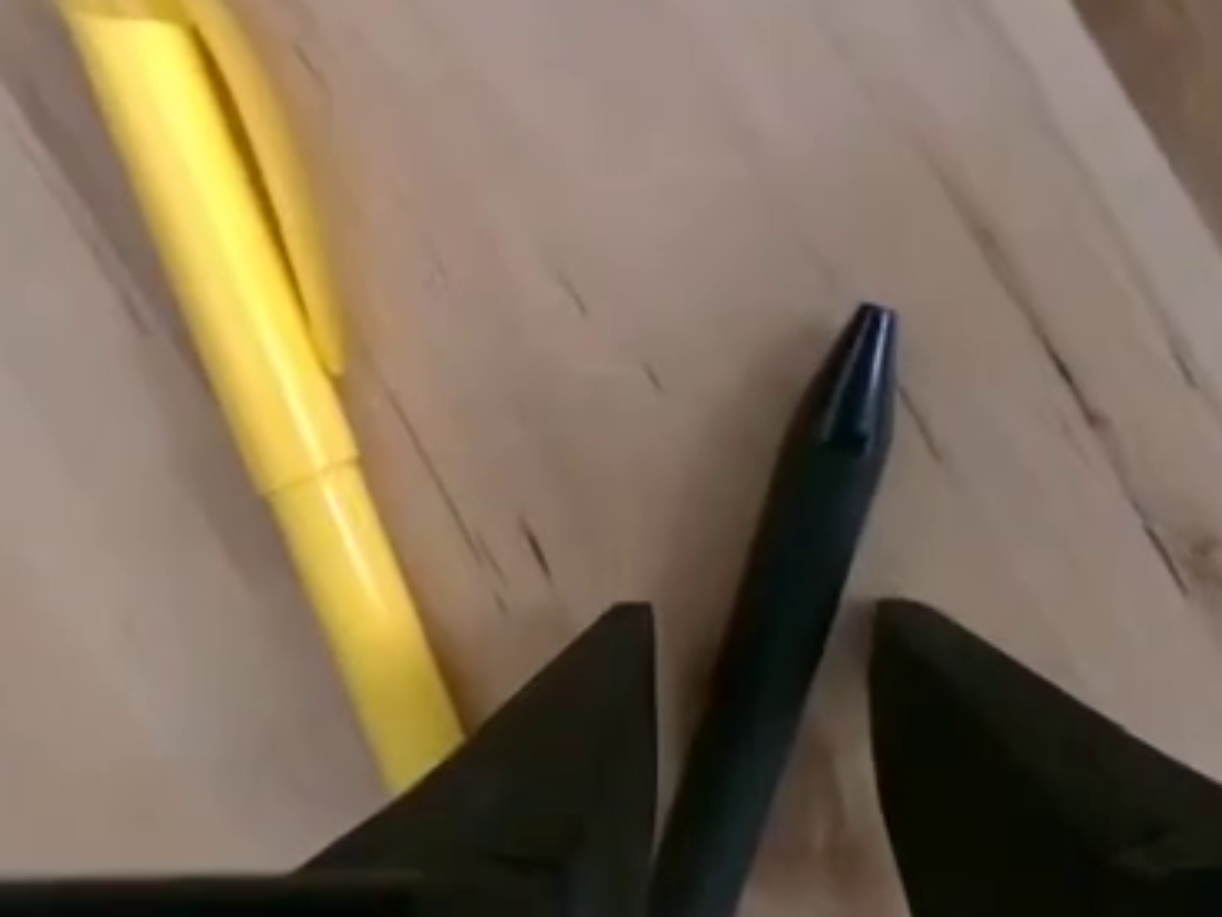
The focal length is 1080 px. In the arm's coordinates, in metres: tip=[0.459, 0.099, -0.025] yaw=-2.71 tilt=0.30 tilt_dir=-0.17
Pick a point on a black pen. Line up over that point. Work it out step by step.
Black pen: at (778, 606)
Where the gripper would land: (759, 640)
Gap right in the image ≈ 0.005 m
Gap up in the image ≈ 0.012 m
Image right, in the arm's axes = (cos(yaw), sin(yaw)) = (cos(-2.71), sin(-2.71)) = (-0.908, -0.418)
Image up, in the arm's axes = (-sin(yaw), cos(yaw)) = (0.418, -0.908)
Move = gap right × image right + gap up × image up = 0.005 × (-0.908, -0.418) + 0.012 × (0.418, -0.908) = (0.000, -0.013) m
New position = tip + move = (0.459, 0.099) + (0.000, -0.013) = (0.459, 0.086) m
Length of the move = √(0.000² + (-0.013)²) = 0.013 m
Lined up to begin with (within 0.02 m)? 0.013 < 0.02, so yes
